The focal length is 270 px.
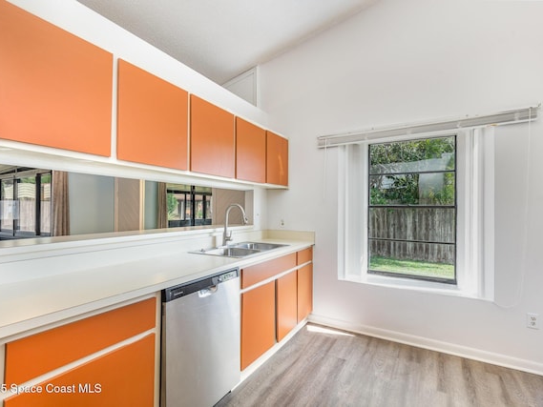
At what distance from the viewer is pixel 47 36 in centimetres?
120

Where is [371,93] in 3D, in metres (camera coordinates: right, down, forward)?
(1.00, -1.09, 2.67)

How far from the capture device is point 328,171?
9.42ft

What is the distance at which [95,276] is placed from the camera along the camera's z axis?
54.8 inches

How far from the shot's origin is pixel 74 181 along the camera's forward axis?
1.61m

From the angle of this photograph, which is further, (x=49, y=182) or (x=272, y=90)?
(x=272, y=90)

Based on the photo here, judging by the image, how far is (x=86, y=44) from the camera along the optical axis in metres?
1.33

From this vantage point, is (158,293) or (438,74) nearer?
(158,293)

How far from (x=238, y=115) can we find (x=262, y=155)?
0.48m

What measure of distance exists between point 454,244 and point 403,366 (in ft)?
3.98

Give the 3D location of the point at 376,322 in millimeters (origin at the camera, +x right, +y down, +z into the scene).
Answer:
(1020, 1159, 2597)

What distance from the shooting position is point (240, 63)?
3.19 meters

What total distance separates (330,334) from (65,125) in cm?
264

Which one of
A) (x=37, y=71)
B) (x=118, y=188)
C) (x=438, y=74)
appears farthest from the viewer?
(x=438, y=74)

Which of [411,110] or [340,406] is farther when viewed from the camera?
[411,110]

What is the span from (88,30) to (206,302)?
1.65 m

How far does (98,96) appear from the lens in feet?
4.54

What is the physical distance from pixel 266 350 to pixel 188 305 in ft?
3.33

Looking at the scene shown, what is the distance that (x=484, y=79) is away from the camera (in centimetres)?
218

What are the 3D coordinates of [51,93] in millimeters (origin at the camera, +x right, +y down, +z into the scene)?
(-972, -484, 1209)

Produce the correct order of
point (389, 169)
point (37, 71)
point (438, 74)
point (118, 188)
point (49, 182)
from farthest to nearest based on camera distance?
point (389, 169) > point (438, 74) > point (118, 188) > point (49, 182) > point (37, 71)

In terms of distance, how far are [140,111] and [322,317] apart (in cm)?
254

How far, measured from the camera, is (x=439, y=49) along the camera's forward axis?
2.37 metres
